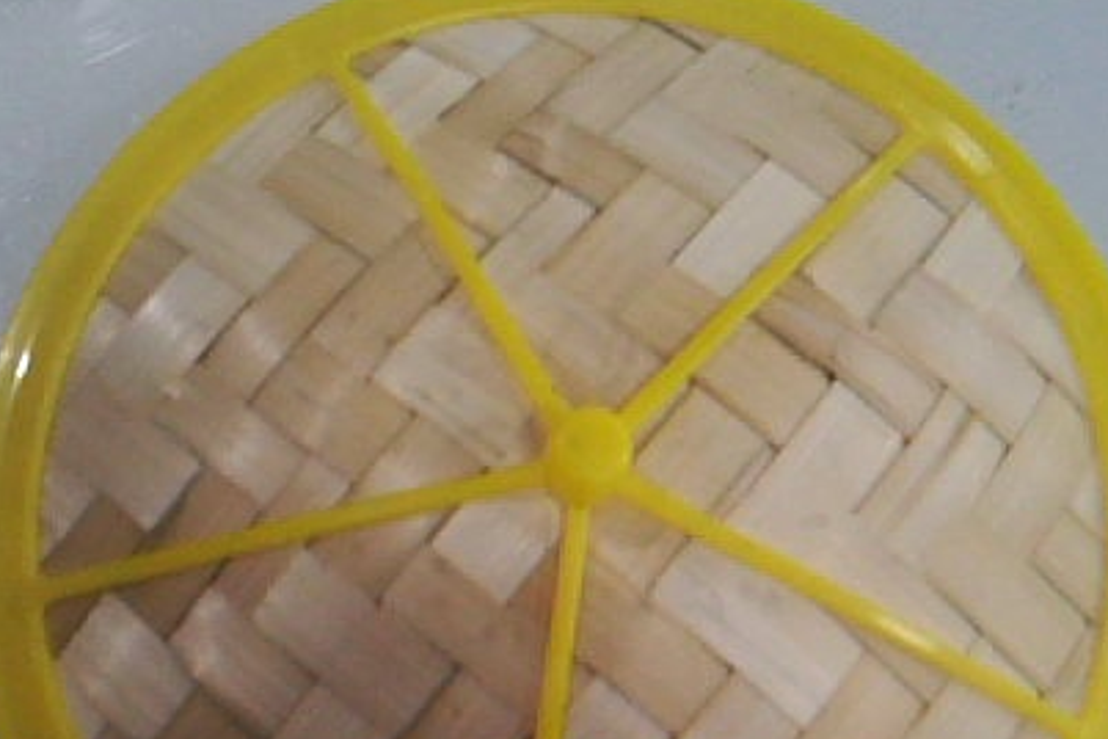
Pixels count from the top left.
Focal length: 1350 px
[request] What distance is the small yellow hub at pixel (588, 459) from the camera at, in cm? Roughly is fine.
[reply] around 22 centimetres
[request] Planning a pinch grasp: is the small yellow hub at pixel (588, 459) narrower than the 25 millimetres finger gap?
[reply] yes
